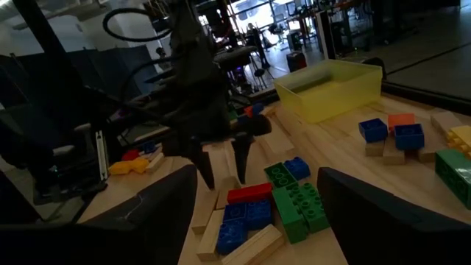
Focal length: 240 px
If the image were mistakenly rotated 180 degrees, which side of centre would the small blue brick seen at [373, 128] land on, right or left?
left
With only leftward moves allowed in the camera's view, which of the long wooden block seen at [260, 246] or the small blue brick seen at [373, 128] should be moved to close the gap between them?
the small blue brick
If the items were listed from top to bottom as they appear in the image, would the long wooden block seen at [260, 246] come before the small blue brick seen at [373, 128]?
no
